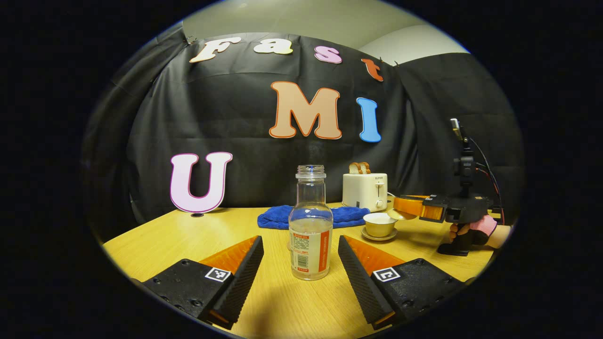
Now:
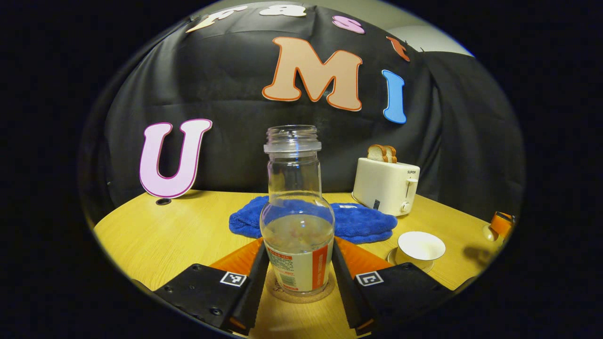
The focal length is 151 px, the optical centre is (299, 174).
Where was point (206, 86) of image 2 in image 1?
[223, 125]
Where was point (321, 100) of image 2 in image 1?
[311, 134]
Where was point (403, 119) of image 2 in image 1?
[378, 138]
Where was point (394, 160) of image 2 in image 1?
[368, 172]
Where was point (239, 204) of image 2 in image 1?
[258, 212]
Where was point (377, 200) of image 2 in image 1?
[357, 201]
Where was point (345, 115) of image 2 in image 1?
[329, 143]
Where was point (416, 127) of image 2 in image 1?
[391, 142]
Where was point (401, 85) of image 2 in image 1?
[374, 108]
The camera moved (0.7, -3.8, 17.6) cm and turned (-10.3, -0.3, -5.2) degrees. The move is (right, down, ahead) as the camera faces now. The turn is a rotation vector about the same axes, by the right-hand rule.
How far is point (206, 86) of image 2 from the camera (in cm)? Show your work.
In image 1: (223, 125)
Lens distortion: too large to triangulate
Depth by eye ≈ 35.8 cm
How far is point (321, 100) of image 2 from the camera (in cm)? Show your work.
In image 1: (311, 134)
Lens distortion: too large to triangulate
Depth by eye ≈ 44.8 cm
